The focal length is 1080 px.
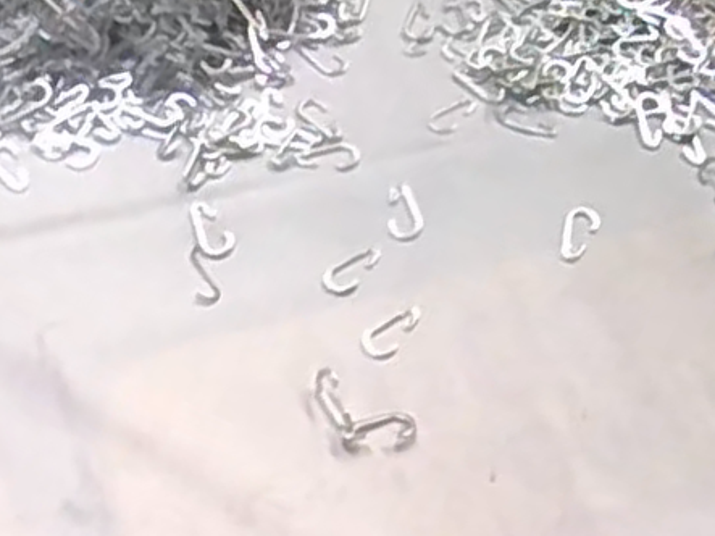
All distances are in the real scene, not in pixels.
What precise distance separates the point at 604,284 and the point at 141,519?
0.887ft

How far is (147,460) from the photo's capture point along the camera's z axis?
0.515m

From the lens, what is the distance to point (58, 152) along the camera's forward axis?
62.6 cm

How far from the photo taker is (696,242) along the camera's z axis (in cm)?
60.6

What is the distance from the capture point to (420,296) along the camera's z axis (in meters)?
0.573

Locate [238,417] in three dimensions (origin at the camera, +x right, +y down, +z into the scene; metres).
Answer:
(-0.058, 0.073, 0.528)

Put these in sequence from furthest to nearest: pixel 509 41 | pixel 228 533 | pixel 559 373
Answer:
pixel 509 41
pixel 559 373
pixel 228 533

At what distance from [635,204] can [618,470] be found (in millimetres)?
171

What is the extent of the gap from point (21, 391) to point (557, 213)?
302 mm

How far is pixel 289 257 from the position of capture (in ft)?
1.924

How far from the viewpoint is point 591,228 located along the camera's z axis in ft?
1.990

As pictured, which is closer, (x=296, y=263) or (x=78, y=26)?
(x=296, y=263)

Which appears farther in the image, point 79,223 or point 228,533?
point 79,223

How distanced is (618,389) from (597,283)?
6.6cm

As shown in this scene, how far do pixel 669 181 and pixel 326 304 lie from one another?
21.7cm

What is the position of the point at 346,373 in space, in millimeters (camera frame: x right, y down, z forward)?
(-6, 53, 545)

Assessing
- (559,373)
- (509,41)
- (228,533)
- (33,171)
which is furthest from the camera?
(509,41)

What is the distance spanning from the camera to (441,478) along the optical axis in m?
0.515

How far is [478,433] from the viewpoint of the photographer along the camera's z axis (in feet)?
1.733

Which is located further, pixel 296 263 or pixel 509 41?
pixel 509 41

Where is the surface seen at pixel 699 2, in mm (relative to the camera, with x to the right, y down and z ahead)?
(224, -174, 711)

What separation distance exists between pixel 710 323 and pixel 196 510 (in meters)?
0.286

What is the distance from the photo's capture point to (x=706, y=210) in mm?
619
